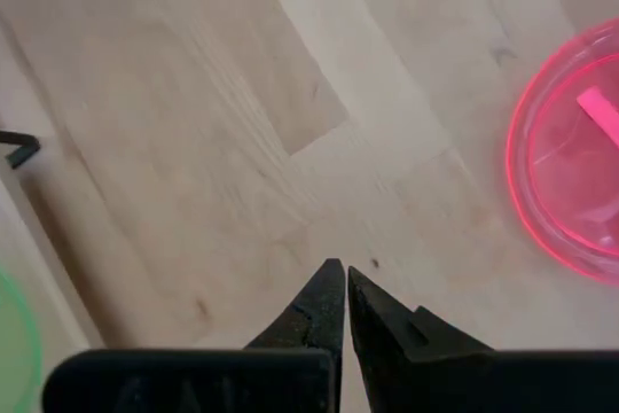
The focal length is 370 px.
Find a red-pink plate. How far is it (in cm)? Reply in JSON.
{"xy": [598, 172], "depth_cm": 21.9}
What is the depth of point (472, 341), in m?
0.060
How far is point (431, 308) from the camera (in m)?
0.242
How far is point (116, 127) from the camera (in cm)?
27.8
